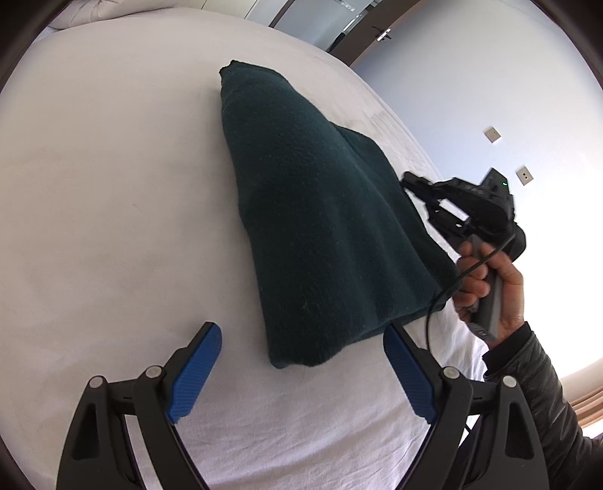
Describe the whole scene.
A folded dark green cloth lies on a bed covered with a pale sheet. A black gripper with blue pads is in the foreground, and on the right a hand in a dark sleeve holds another black device with a cable. A pale wall with small square fittings is in the background.
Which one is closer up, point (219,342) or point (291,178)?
Point (219,342)
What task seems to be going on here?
Someone seems to be folding or arranging a piece of fabric on a bed using hand-held grippers.
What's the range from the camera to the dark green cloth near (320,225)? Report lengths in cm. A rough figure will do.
Approx. 13 cm
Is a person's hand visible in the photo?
Yes, on the right side.
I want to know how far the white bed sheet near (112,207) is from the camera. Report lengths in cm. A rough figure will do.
Approx. 10 cm
